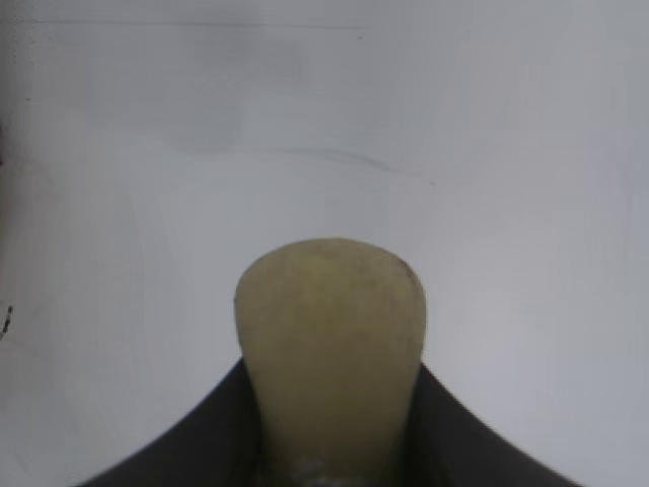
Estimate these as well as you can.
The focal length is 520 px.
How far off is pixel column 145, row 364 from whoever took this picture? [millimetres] Close to 316 millimetres.
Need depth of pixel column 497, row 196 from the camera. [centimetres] Maybe 30.8 centimetres.
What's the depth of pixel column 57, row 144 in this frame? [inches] Looks like 11.9 inches.
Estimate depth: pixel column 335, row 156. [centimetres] 30.5 centimetres or so.
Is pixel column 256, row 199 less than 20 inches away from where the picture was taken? Yes.
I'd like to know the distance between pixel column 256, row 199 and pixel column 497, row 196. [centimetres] Looks like 14.3 centimetres.
